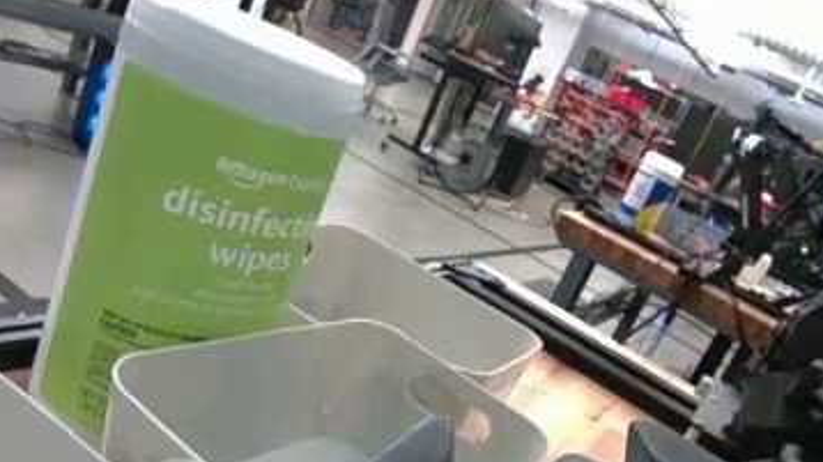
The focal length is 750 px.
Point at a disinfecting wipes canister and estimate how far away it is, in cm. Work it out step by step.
Position in the image: (231, 99)
Opposite edges: (80, 195), (304, 254)
Span in pixels = sqrt((304 - 80)^2 + (254 - 195)^2) = 232 px
Actual span ≈ 9.9 cm
Depth = focal length * actual span / span in pixels = 750 * 9.9 / 232 = 32.0 cm
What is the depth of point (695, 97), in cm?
481.6
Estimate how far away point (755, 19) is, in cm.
464.6
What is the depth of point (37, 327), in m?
0.394
